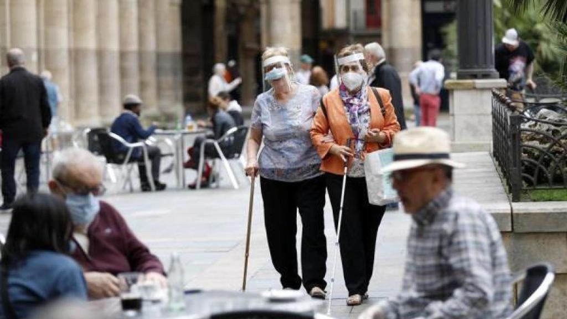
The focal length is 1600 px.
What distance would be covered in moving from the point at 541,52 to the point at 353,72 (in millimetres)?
23321

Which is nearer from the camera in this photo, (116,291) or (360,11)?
(116,291)

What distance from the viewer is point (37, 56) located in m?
32.8

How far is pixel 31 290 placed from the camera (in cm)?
609

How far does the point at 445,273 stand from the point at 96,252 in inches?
71.0

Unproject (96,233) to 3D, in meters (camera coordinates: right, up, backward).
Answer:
(-0.82, -0.32, -7.01)

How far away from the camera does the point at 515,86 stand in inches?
847

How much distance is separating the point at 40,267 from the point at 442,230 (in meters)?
1.54

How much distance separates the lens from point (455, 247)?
576cm

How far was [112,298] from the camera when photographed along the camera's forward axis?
257 inches

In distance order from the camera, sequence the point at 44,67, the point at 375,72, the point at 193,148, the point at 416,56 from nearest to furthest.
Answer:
the point at 375,72 < the point at 193,148 < the point at 44,67 < the point at 416,56

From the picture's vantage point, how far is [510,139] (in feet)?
32.6

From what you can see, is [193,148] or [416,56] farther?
[416,56]

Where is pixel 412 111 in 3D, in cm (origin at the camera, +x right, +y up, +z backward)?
(366, 136, -4556)

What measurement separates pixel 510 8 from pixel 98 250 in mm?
8499

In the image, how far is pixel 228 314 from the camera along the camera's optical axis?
5.76 metres

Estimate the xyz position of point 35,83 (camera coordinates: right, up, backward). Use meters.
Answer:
(-2.82, 0.87, -18.20)

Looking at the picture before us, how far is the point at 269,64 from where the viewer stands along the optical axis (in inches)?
409

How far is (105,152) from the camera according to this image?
21844 mm

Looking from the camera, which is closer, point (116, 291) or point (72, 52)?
point (116, 291)

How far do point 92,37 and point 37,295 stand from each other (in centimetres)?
3126

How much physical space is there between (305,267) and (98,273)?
3.96 m

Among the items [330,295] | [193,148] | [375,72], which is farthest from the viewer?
[193,148]
